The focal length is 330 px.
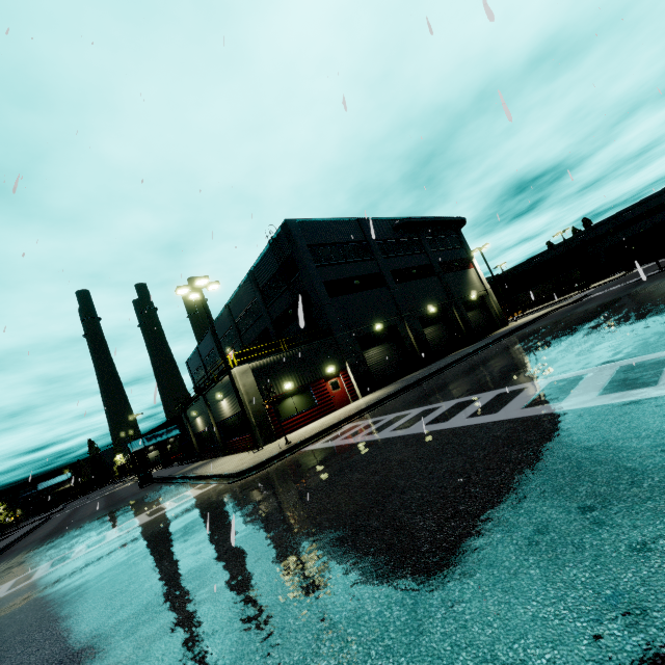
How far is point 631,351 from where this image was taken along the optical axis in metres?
7.87

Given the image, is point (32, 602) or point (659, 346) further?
point (32, 602)

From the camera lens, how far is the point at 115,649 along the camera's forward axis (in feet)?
14.0

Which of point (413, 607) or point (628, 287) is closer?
point (413, 607)

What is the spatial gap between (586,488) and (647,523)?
78 cm

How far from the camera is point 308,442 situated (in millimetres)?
14781

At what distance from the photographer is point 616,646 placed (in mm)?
1941

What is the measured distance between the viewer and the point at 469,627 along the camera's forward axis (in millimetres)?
2473

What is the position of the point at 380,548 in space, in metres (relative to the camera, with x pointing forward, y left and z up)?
(4.03, -0.59, -2.61)

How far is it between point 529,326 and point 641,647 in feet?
99.2

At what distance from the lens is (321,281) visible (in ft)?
84.5

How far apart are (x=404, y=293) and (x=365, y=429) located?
818 inches

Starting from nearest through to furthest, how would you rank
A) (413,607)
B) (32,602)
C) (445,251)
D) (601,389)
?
(413,607) → (601,389) → (32,602) → (445,251)

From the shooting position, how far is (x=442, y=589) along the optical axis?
9.68ft

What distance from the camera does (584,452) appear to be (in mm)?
4242

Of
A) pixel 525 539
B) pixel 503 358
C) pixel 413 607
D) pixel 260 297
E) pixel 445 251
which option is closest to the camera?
pixel 413 607

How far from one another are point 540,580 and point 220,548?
5754 millimetres

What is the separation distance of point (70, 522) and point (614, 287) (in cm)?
5313

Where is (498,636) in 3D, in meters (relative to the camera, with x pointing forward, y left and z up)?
(2.30, -1.15, -2.11)

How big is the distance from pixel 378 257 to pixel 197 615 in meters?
29.0

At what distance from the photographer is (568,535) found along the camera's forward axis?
2.95 metres

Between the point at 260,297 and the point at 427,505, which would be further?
the point at 260,297

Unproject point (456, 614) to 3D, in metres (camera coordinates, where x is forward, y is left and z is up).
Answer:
(2.63, -0.98, -2.23)
